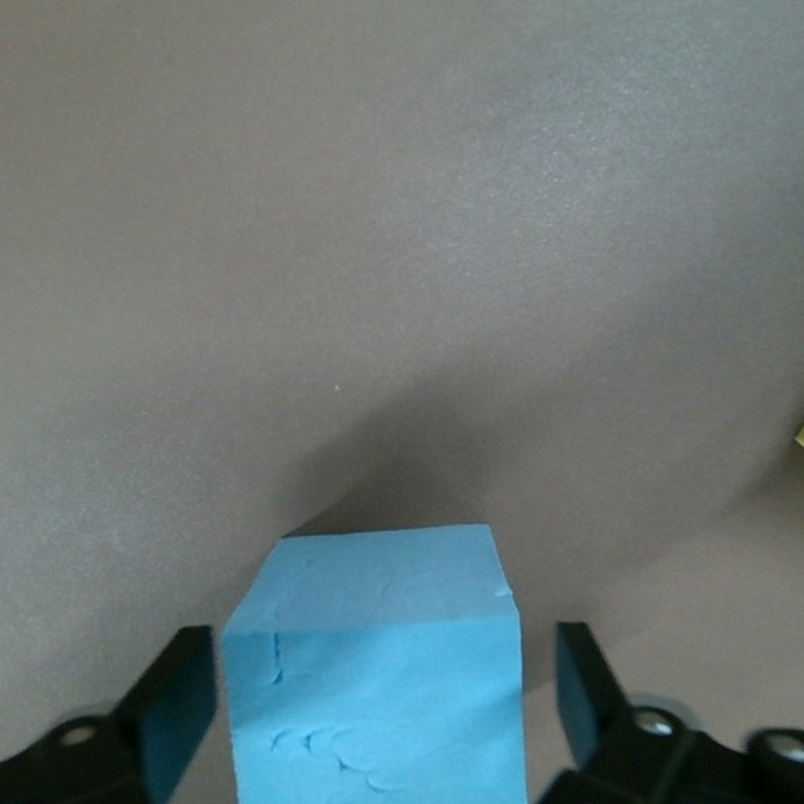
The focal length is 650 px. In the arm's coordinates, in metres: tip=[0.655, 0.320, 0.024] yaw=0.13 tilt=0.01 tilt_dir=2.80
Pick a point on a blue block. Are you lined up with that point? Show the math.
Blue block: pixel (374, 644)
Spot straight below the gripper: (385, 640)
Gap right in the image ≈ 0.000 m
Gap up in the image ≈ 0.012 m
Image right, in the arm's axes = (cos(yaw), sin(yaw)) = (cos(0.13), sin(0.13)) = (0.992, 0.130)
Image up, in the arm's axes = (-sin(yaw), cos(yaw)) = (-0.130, 0.992)
Move = gap right * image right + gap up * image up = 0.000 * (0.992, 0.130) + 0.012 * (-0.130, 0.992) = (-0.002, 0.012) m
Goal = tip + move = (0.655, 0.320) + (-0.002, 0.012) = (0.653, 0.332) m
Length of the move = sqrt((-0.002)^2 + 0.012^2) = 0.012 m
Lined up (within 0.02 m)? 0.012 < 0.02, so yes
